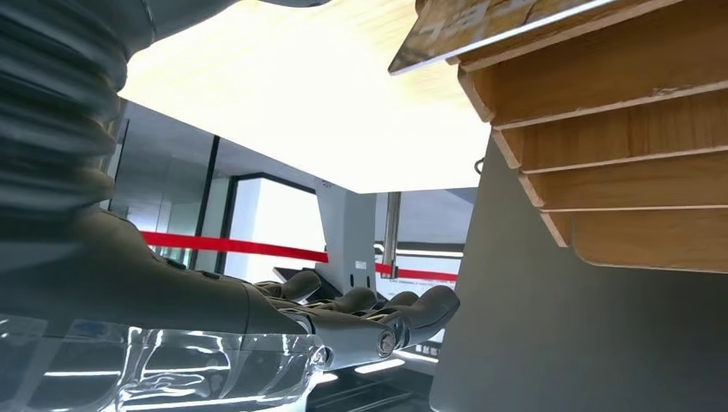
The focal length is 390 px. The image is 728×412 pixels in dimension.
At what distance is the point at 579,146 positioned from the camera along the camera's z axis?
0.446 feet

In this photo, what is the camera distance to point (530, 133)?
148mm

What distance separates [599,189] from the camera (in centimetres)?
15.0

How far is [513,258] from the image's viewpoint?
257 mm

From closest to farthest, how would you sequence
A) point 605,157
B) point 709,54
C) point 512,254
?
point 709,54 → point 605,157 → point 512,254

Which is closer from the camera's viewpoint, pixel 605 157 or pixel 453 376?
pixel 605 157

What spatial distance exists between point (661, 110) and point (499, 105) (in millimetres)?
50

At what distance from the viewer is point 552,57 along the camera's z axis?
125 mm

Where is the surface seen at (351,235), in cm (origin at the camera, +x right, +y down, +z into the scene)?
(-5.7, 13.0, 153.3)

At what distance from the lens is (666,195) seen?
13.5 centimetres

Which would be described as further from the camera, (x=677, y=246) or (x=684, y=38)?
(x=677, y=246)

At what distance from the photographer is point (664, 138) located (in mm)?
120

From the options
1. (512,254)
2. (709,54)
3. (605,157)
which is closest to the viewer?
(709,54)

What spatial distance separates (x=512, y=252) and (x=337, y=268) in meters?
1.292

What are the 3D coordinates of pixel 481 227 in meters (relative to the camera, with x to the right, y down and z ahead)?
(0.084, 0.018, 0.280)

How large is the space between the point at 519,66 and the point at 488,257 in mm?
165

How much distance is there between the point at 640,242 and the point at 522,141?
0.068m

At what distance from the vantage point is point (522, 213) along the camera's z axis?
0.262 meters

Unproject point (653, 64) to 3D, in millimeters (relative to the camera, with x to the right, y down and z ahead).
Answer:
(80, -38, 105)

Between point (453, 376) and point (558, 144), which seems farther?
point (453, 376)

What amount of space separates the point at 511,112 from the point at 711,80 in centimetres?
5.1

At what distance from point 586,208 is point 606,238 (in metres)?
0.027

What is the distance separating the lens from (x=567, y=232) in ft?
0.577
